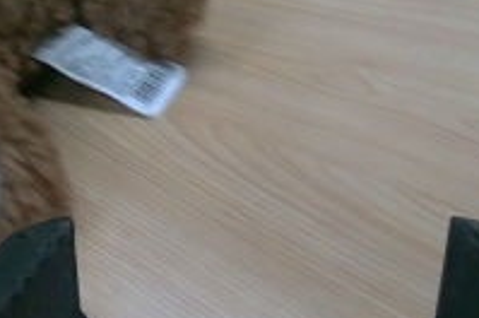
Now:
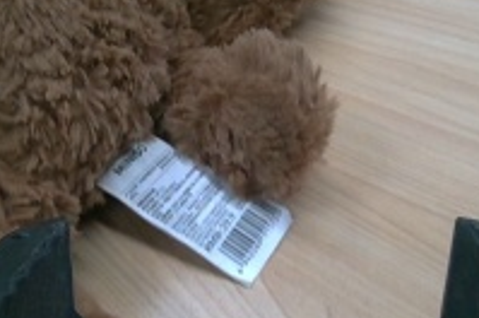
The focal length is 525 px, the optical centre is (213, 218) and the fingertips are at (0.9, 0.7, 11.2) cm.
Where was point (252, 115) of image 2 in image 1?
out of view
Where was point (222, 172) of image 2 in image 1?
[129, 40]
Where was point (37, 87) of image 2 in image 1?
out of view
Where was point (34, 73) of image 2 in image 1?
out of view
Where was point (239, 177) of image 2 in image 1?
[141, 39]
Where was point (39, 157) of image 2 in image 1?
out of view
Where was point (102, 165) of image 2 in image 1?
[33, 35]
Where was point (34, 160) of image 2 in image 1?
out of view
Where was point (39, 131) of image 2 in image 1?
out of view
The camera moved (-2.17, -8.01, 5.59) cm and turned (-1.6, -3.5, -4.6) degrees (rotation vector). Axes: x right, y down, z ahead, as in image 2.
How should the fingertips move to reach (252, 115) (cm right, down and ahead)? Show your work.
Match in image 1: out of view, so can't triangulate
Depth by eye ≈ 18.6 cm
Right of the camera = (x - centre x) · depth / focal length = (252 - 213) · 18.6 / 525 = 1.4 cm
Down from the camera = (y - centre y) · depth / focal length = (115 - 218) · 18.6 / 525 = -3.6 cm
Offset = (right, down, depth) - fingertips = (1.4, -3.6, 18.6) - (0.9, 0.7, 11.2) = (0.5, -4.3, 7.4) cm
Would the fingertips close on that exact spot? no
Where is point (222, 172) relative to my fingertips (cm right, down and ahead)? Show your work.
Match in image 1: (129, 40)
Lens distortion: small
Corrected for the turn = (129, 40) rotated by (1.6, 3.5, 4.6) degrees = (176, 20)
Disparity in y = 20 - 172 = -152 px
Pixels from centre = 20 - 218 = -198 px
Depth = (focal length · move down - pixels from centre · move ahead) / disparity = (525 · (-8.01) - (-198) · 5.59) / (-152) = (-4205.25 - (-1106.82)) / (-152) = -3098.43 / (-152) = 20.4 cm
Right of the camera = (x - centre x) · depth / focal length = (222 - 213) · 20.4 / 525 = 0.3 cm
Down from the camera = (y - centre y) · depth / focal length = (172 - 218) · 20.4 / 525 = -1.8 cm
Offset = (right, down, depth) - fingertips = (0.3, -1.8, 20.4) - (0.9, 0.7, 11.2) = (-0.6, -2.5, 9.2) cm
Would the fingertips close on that exact spot? no
